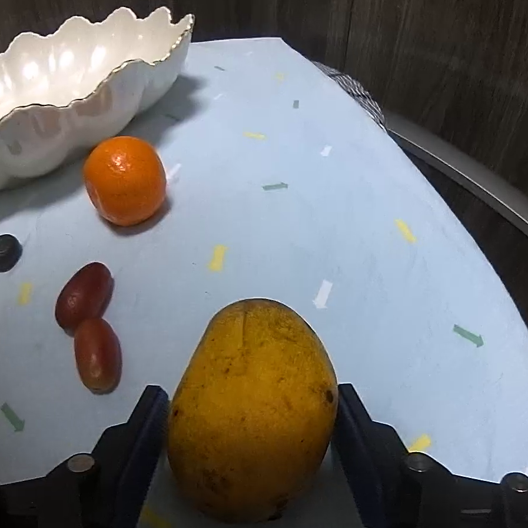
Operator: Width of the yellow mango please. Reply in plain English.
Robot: I'd put it at 1.8 in.
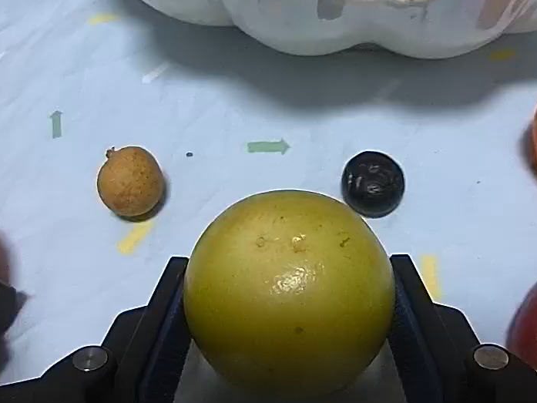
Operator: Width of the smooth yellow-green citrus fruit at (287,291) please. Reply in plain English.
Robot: I'd put it at 1.7 in.
